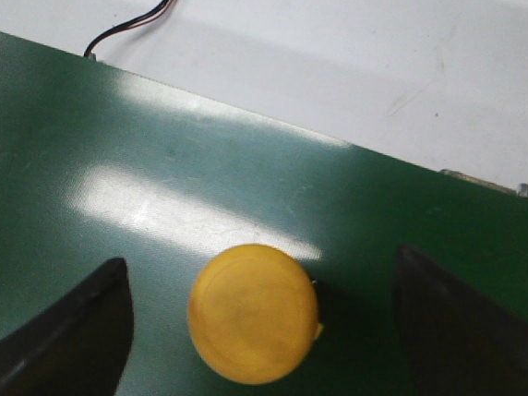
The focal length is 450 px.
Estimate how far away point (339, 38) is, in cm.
30.8
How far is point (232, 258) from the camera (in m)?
0.134
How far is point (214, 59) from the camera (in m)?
0.311
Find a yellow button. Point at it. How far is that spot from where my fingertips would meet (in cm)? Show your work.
Where the fingertips would meet: at (268, 288), depth ≈ 11.7 cm
Yellow button: at (252, 307), depth ≈ 12.6 cm
Ahead = object depth − fingertip depth = 12.6 − 11.7 = 0.9 cm
Right of the fingertips ≈ -0.4 cm
Down from the fingertips ≈ 0.8 cm
Straight-line distance = √(ahead² + right² + down²) = √(0.9² + (-0.4)² + 0.8²) = 1.3 cm
